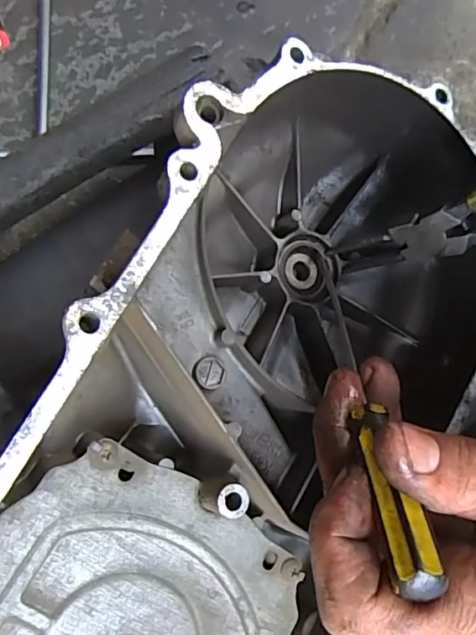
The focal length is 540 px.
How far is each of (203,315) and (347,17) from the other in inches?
16.24

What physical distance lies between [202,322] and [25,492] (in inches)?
3.54

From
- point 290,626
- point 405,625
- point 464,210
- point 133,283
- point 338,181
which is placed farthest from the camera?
point 338,181

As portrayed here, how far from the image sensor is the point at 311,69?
9.01 inches

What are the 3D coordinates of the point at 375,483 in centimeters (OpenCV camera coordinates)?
(4.1, 5.0, 16.1)

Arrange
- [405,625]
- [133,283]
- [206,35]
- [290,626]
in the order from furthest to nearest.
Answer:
1. [206,35]
2. [290,626]
3. [133,283]
4. [405,625]

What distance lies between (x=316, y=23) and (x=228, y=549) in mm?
471

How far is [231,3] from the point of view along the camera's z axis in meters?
0.51

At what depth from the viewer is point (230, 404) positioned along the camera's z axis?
0.724ft

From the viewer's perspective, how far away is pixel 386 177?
0.986 ft

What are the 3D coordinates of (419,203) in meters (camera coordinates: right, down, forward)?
(0.097, -0.061, 0.295)

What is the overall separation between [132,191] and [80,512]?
286 mm

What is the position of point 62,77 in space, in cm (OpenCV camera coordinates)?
(-15.4, -20.9, 47.8)

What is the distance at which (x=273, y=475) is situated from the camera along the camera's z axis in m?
0.23

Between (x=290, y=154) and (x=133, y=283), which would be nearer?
(x=133, y=283)

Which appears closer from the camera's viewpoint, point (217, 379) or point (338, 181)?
point (217, 379)

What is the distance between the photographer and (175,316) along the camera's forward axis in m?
0.21

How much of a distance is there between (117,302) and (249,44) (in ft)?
1.30

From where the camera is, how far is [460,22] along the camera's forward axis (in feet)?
1.70

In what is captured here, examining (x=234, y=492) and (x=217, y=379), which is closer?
(x=234, y=492)

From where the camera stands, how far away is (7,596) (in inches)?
6.71

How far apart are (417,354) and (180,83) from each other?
7.98 inches

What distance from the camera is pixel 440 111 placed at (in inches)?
10.14
